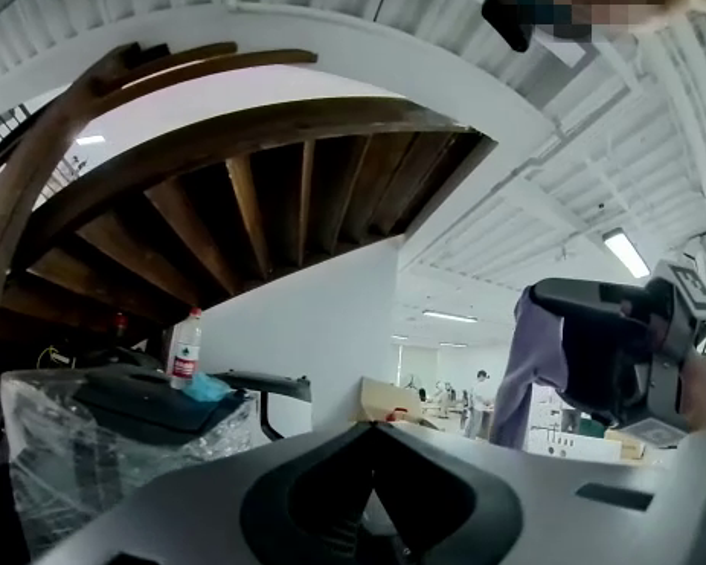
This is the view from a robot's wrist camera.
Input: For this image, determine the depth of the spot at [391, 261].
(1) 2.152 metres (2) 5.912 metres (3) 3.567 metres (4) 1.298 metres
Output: 1
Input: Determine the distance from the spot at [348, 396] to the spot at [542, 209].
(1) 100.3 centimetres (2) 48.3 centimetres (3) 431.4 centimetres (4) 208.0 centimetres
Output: 4
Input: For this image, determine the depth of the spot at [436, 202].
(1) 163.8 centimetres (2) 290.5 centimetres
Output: 1
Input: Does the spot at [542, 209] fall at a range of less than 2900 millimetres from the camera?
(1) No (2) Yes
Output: 2
